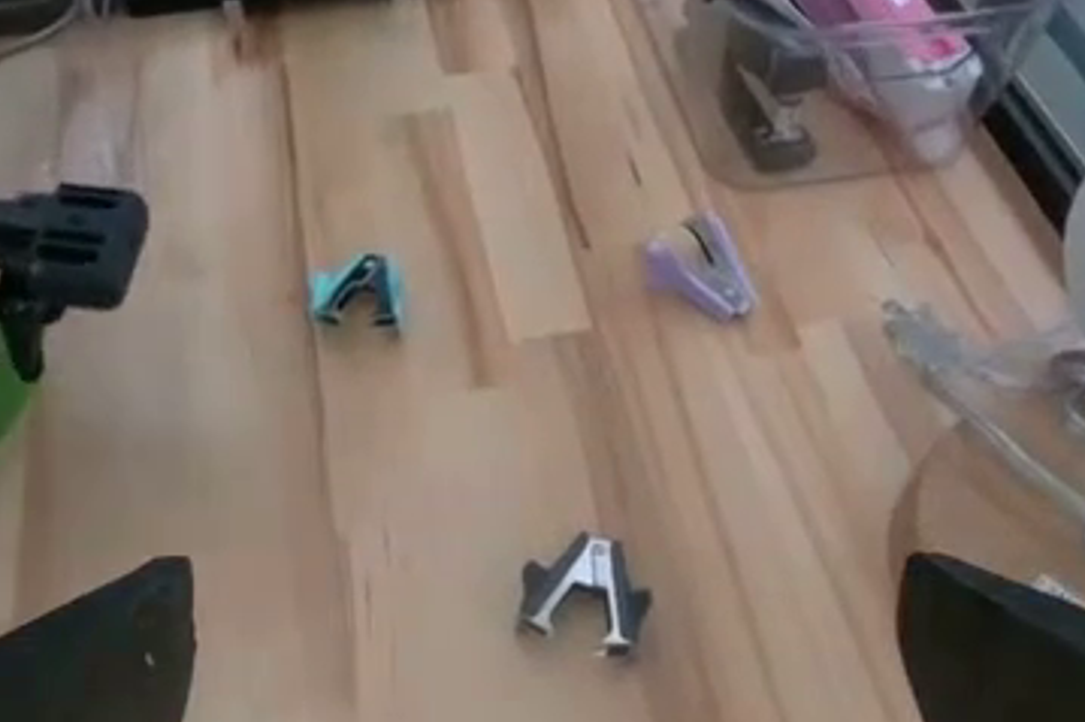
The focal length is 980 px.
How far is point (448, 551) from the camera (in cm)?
42.0
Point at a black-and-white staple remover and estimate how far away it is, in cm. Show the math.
Position in the image: (587, 569)
Edge pixels: (523, 570), (648, 608)
Size in the image = sqrt((648 - 523)^2 + (608 - 570)^2) = 131 px
Actual size ≈ 5.0 cm
Depth = focal length * actual size / size in the image = 980 * 5.0 / 131 = 37.4 cm
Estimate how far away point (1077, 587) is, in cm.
36.6
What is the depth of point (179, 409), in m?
0.466
